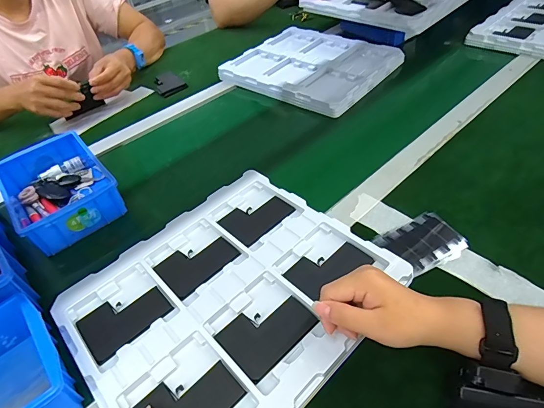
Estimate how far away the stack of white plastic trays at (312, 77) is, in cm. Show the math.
Endpoints: (218, 74), (404, 55)
True span ~ 42.5 cm
Span in pixels = sqrt((404 - 218)**2 + (74 - 55)**2) = 187 px
Focal length ~ 360 px
Depth = focal length * true span / span in pixels = 360 * 42.5 / 187 = 81.8 cm
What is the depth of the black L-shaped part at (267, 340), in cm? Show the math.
Endpoints: (234, 361), (301, 303)
True span ~ 9.4 cm
Span in pixels = sqrt((301 - 234)**2 + (361 - 303)**2) = 89 px
Depth = focal length * true span / span in pixels = 360 * 9.4 / 89 = 38.0 cm
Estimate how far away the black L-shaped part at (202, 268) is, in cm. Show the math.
Endpoints: (167, 285), (224, 239)
True span ~ 9.2 cm
Span in pixels = sqrt((224 - 167)**2 + (285 - 239)**2) = 73 px
Depth = focal length * true span / span in pixels = 360 * 9.2 / 73 = 45.4 cm
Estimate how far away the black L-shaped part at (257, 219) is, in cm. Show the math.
Endpoints: (232, 235), (279, 198)
True span ~ 8.2 cm
Span in pixels = sqrt((279 - 232)**2 + (235 - 198)**2) = 60 px
Depth = focal length * true span / span in pixels = 360 * 8.2 / 60 = 49.2 cm
